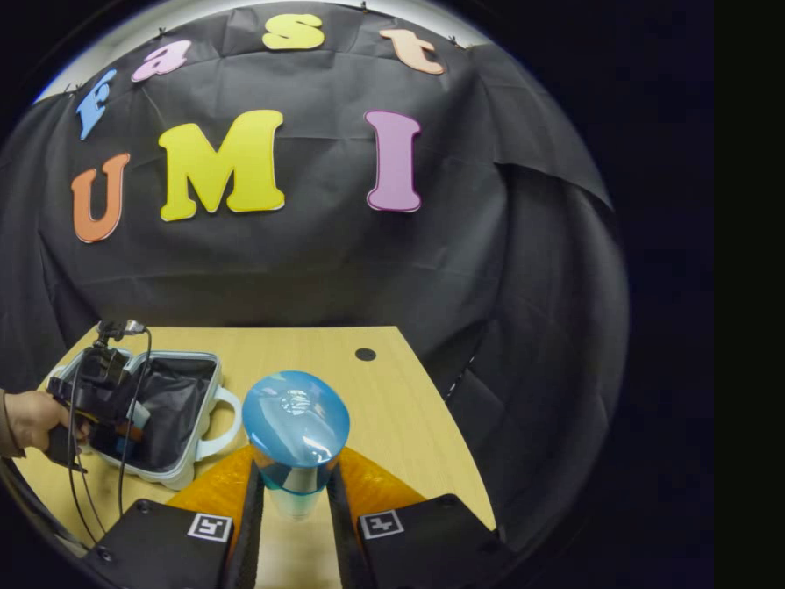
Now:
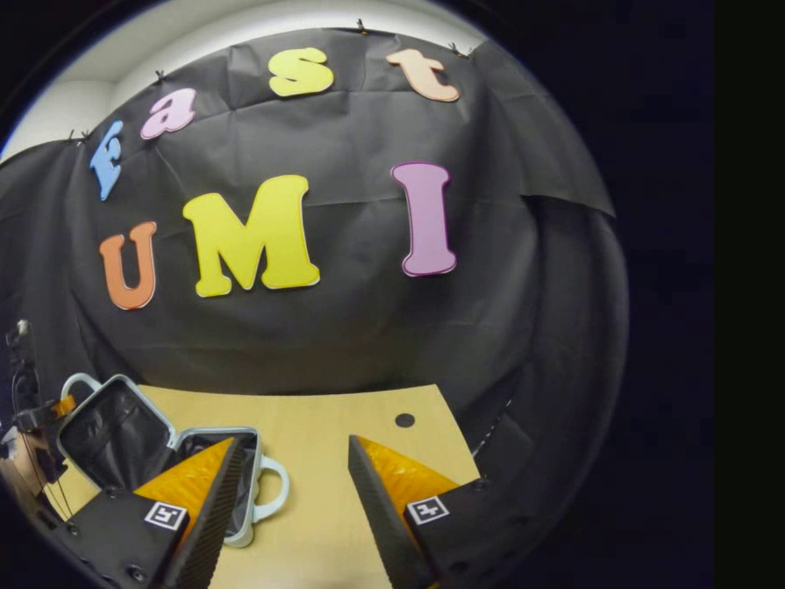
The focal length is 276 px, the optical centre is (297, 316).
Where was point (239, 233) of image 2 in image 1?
[209, 158]
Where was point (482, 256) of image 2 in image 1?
[448, 206]
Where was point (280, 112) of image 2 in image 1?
[267, 61]
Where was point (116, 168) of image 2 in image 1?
[100, 110]
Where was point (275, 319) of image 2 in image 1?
[237, 242]
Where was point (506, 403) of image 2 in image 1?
[469, 359]
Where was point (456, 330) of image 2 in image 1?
[417, 268]
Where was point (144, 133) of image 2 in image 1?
[134, 77]
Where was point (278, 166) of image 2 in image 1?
[257, 103]
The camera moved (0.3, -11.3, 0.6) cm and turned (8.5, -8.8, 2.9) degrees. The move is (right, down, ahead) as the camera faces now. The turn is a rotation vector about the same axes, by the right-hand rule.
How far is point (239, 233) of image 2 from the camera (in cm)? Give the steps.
In image 1: (209, 158)
Lens distortion: too large to triangulate
Estimated depth: about 68.2 cm
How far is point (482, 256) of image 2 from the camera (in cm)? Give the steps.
In image 1: (448, 206)
Lens distortion: too large to triangulate
Estimated depth: about 60.4 cm
